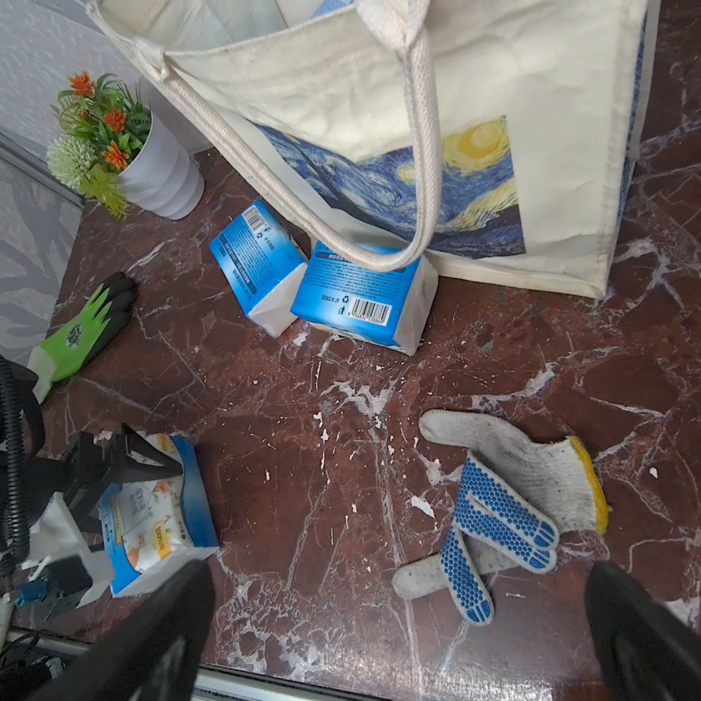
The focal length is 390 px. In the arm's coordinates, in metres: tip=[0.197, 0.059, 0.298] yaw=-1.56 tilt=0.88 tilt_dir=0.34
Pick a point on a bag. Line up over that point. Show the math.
Bag: pixel (290, 86)
Where the gripper would land: (515, 528)
Offset right in the picture ≈ -0.070 m
Offset up in the picture ≈ 0.210 m
Picture right, in the arm's axes = (cos(yaw), sin(yaw)) = (cos(-1.56), sin(-1.56)) = (0.011, -1.000)
Picture up, in the arm's axes = (-sin(yaw), cos(yaw)) = (1.000, 0.011)
Move = offset right · picture right + offset up · picture up = -0.070 · (0.011, -1.000) + 0.210 · (1.000, 0.011) = (0.209, 0.072) m
Target = tip + move = (0.197, 0.059) + (0.209, 0.072) = (0.406, 0.131) m
Length of the move = √(0.209² + 0.072²) = 0.221 m
Lined up before the move (within 0.02 m)? 0.221 ≥ 0.02, so no
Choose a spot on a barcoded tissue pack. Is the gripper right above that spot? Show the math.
Barcoded tissue pack: pixel (368, 305)
Where the gripper would land: (515, 528)
Offset right in the picture ≈ -0.118 m
Offset up in the picture ≈ 0.190 m
Picture right, in the arm's axes = (cos(yaw), sin(yaw)) = (cos(-1.56), sin(-1.56)) = (0.011, -1.000)
Picture up, in the arm's axes = (-sin(yaw), cos(yaw)) = (1.000, 0.011)
Move = offset right · picture right + offset up · picture up = -0.118 · (0.011, -1.000) + 0.190 · (1.000, 0.011) = (0.189, 0.120) m
Target = tip + move = (0.197, 0.059) + (0.189, 0.120) = (0.386, 0.179) m
Length of the move = √(0.189² + 0.120²) = 0.224 m
Lined up (within 0.02 m)? 0.224 ≥ 0.02, so no
